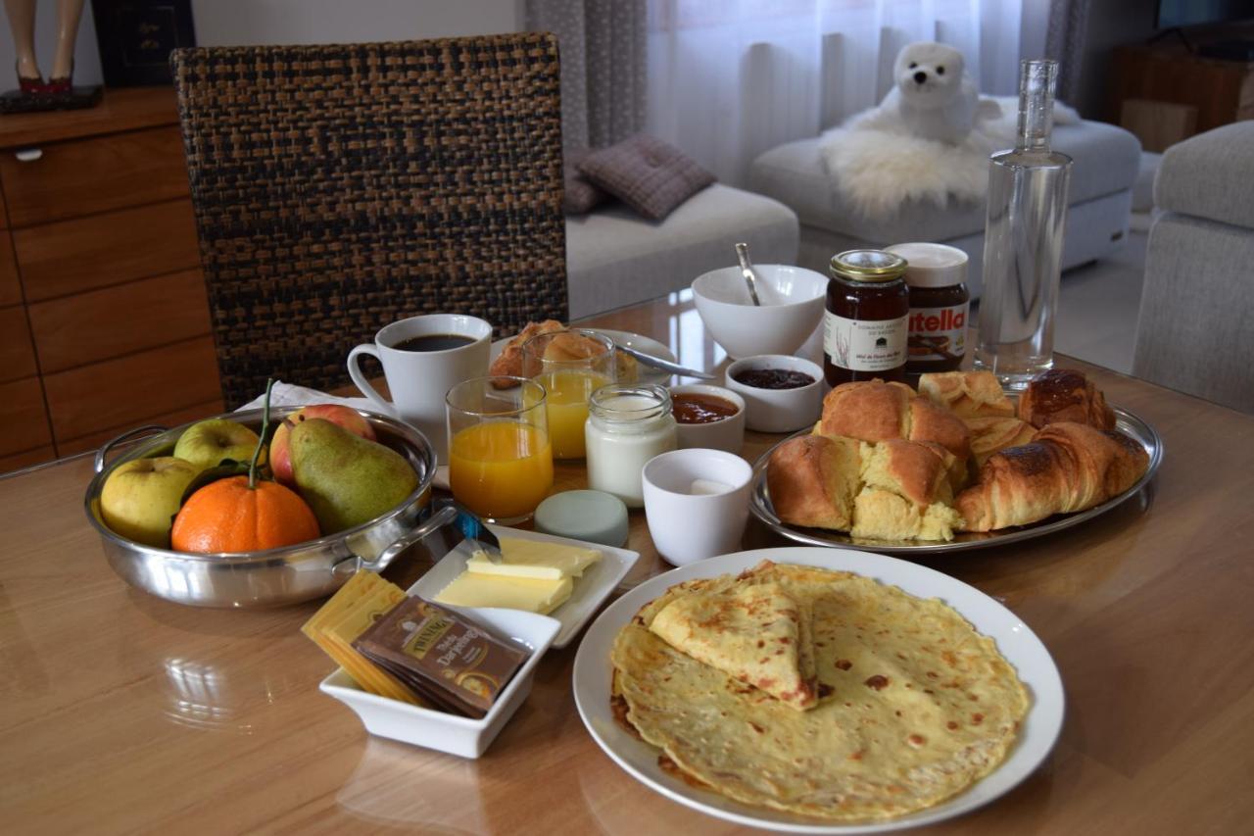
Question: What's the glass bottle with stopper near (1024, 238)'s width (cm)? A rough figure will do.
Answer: That'd be about 6 cm.

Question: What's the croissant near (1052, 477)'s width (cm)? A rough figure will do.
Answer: That'd be about 6 cm.

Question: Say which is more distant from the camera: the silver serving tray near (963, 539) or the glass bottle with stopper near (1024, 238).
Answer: The glass bottle with stopper, I'd say.

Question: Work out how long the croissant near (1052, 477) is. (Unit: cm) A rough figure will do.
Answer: It measures roughly 13 cm.

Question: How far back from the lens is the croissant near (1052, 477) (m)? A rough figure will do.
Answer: I'd estimate 1.25 m.

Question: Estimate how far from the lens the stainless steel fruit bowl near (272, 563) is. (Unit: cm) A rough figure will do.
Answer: Roughly 116 cm from the viewpoint.

